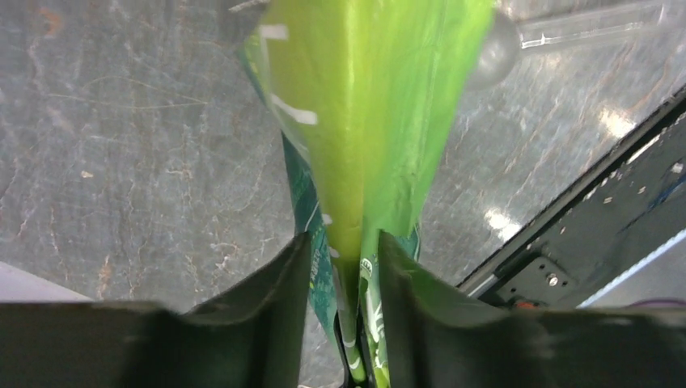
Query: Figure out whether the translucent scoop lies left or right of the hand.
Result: I'd say right.
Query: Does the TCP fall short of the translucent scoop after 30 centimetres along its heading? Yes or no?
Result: no
